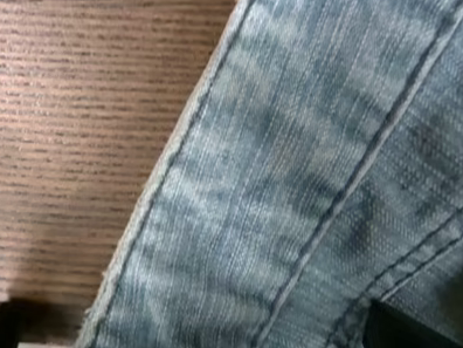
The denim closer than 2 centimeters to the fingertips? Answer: No
